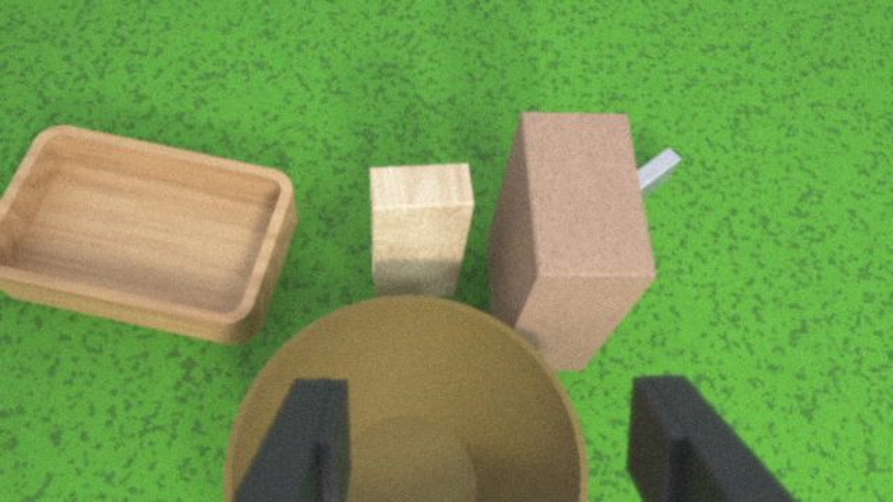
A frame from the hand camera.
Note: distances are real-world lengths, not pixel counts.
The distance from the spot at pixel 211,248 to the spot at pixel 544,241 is 0.16 m.
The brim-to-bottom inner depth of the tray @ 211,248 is 0.02 m.
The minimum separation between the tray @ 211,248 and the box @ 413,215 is 0.04 m.
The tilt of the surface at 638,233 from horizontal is 1 deg.
